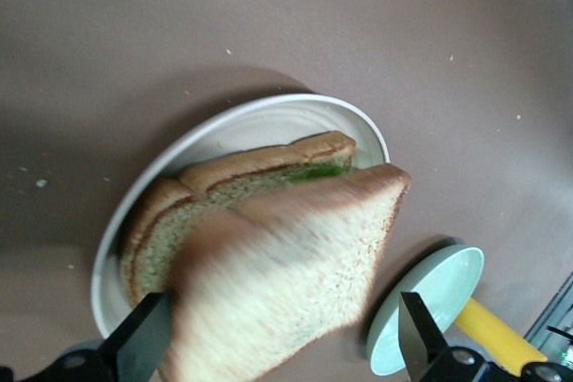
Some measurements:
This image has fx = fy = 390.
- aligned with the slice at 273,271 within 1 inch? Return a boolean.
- True
